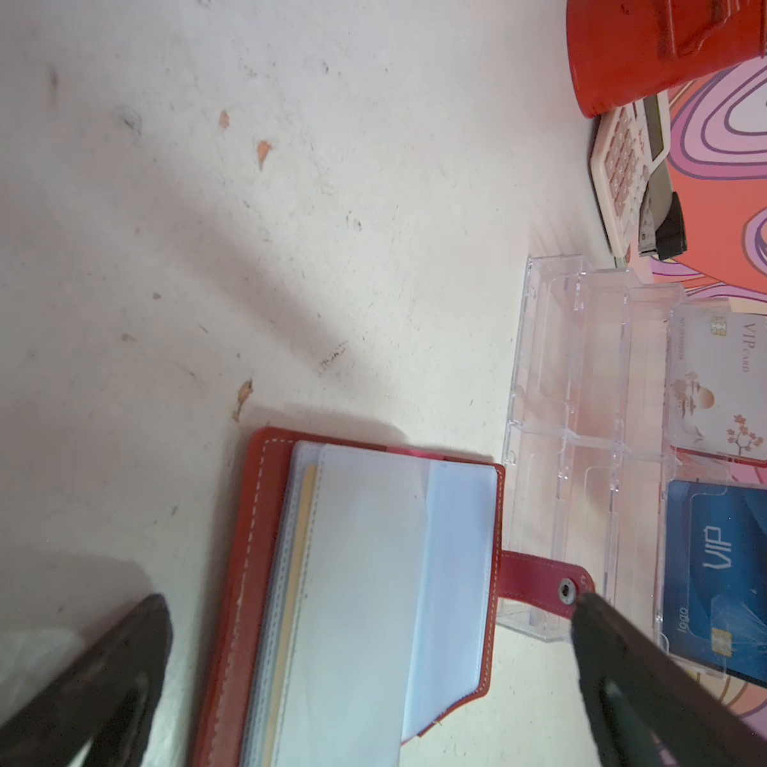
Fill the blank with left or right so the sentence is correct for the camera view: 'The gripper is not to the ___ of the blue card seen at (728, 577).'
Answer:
right
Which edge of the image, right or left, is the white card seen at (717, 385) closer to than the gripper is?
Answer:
right
